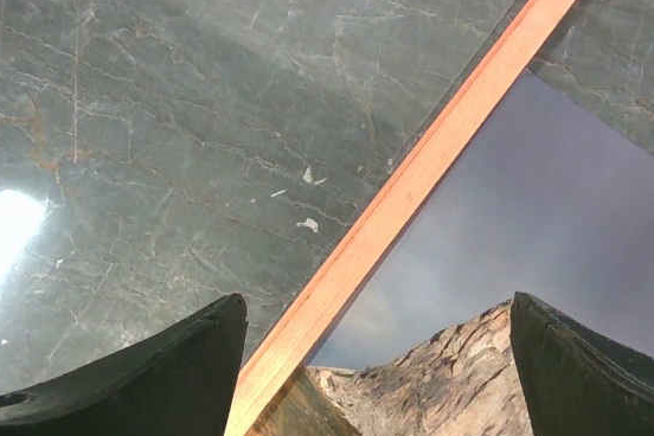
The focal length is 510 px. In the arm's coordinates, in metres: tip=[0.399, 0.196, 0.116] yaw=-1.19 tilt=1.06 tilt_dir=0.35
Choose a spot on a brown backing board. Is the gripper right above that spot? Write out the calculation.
Brown backing board: at (314, 309)
Going straight down, the gripper lands at: (364, 316)
Error right in the picture ≈ -0.024 m
Error up in the picture ≈ 0.003 m
Picture right, in the arm's axes = (cos(yaw), sin(yaw)) = (cos(-1.19), sin(-1.19)) = (0.372, -0.928)
Picture up, in the arm's axes = (-sin(yaw), cos(yaw)) = (0.928, 0.372)
Move = error right × picture right + error up × picture up = -0.024 × (0.372, -0.928) + 0.003 × (0.928, 0.372) = (-0.006, 0.023) m
Target = tip + move = (0.399, 0.196) + (-0.006, 0.023) = (0.393, 0.219) m
Distance to move = √((-0.006)² + 0.023²) = 0.024 m
Lined up (within 0.02 m)? 0.024 ≥ 0.02, so no
